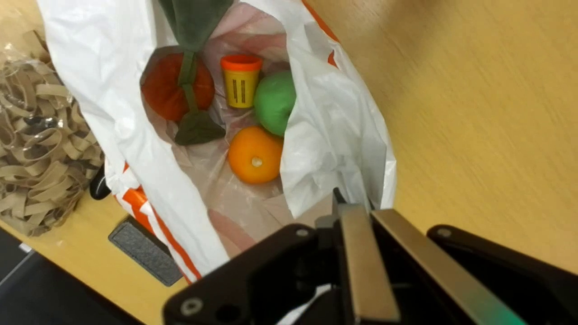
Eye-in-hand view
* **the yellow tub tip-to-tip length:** 6 centimeters.
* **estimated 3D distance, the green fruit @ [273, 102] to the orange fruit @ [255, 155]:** 7 centimeters.
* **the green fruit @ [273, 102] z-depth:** 37 centimeters.
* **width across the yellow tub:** 4 centimeters.
